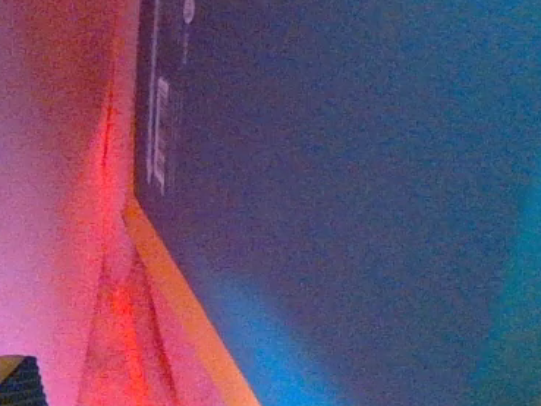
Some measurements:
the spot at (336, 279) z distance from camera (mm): 88
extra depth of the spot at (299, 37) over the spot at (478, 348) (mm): 23
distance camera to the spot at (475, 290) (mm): 66
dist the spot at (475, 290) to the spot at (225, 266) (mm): 62
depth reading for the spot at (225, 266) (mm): 119
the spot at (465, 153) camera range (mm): 65
